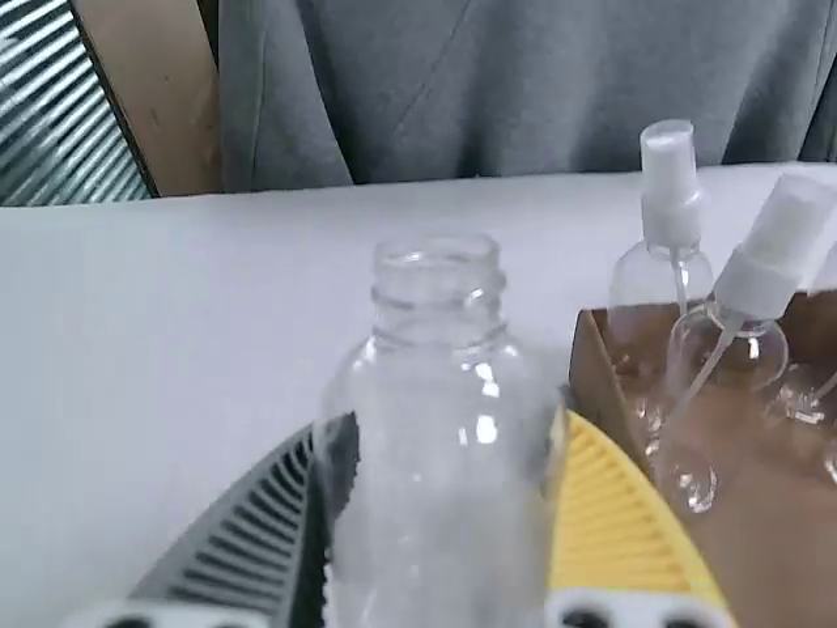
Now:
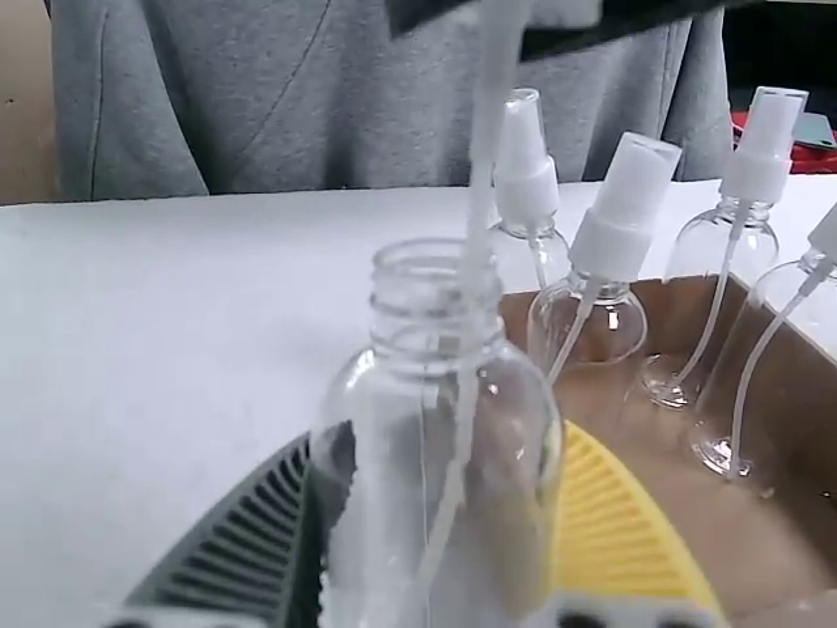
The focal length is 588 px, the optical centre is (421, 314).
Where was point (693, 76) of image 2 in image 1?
out of view
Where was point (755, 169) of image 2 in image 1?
out of view
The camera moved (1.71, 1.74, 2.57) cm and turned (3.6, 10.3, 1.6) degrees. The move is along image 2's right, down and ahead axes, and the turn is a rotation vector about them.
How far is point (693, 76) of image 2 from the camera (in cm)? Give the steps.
In image 1: out of view, so can't triangulate
Estimated depth ≈ 52.4 cm
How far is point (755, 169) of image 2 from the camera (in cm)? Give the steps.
In image 1: out of view, so can't triangulate
Estimated depth ≈ 24.0 cm
